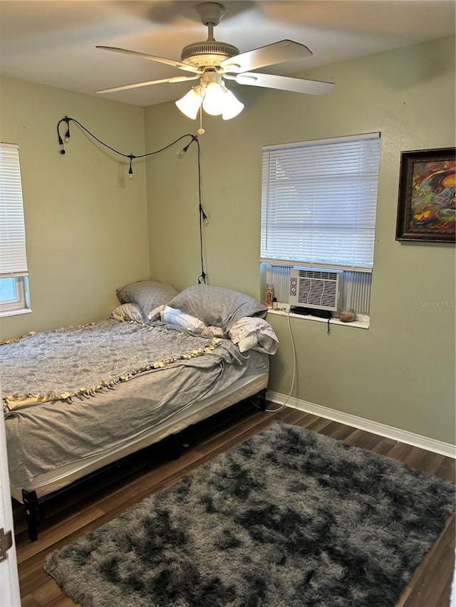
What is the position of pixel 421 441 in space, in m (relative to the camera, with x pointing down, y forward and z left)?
(0.95, 3.02, -1.33)

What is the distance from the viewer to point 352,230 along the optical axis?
319 centimetres

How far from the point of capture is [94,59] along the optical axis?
2.92 metres

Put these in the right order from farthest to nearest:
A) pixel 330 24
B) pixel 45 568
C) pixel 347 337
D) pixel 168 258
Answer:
pixel 168 258
pixel 347 337
pixel 330 24
pixel 45 568

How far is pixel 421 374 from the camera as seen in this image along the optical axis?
2967 mm

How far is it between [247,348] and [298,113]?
1.79 meters

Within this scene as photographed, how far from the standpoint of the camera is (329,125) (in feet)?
10.3

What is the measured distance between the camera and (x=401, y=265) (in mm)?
2955

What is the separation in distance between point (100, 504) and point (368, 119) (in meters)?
2.93

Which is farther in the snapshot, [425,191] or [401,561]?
[425,191]

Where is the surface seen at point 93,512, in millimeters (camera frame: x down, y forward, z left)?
(1121, 2355, 719)

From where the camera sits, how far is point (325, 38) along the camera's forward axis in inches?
102

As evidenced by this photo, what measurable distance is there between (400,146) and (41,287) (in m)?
2.96

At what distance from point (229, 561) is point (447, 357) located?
184cm

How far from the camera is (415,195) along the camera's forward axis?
2.82 meters

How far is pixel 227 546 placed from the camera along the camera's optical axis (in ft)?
6.84

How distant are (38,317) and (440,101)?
337 centimetres

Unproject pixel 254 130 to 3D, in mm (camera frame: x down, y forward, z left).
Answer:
(-1390, 3535, -209)

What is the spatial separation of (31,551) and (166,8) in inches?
107

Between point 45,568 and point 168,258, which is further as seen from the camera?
point 168,258

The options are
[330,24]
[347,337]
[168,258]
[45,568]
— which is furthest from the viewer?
[168,258]

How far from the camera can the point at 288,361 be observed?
3.64 m
